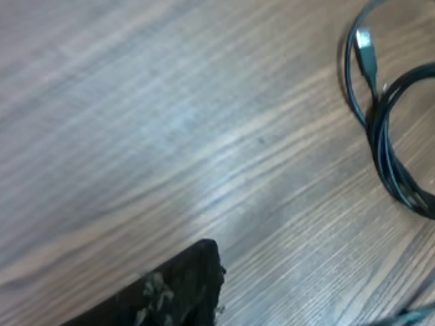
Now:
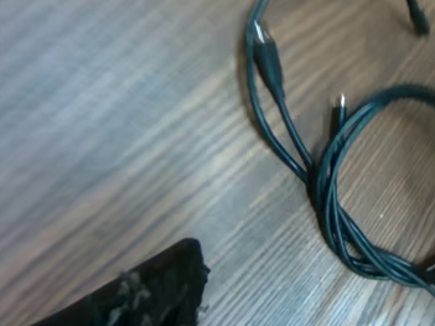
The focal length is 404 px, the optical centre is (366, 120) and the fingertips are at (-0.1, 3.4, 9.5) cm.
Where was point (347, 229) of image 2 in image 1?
[396, 167]
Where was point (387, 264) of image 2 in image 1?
[431, 203]
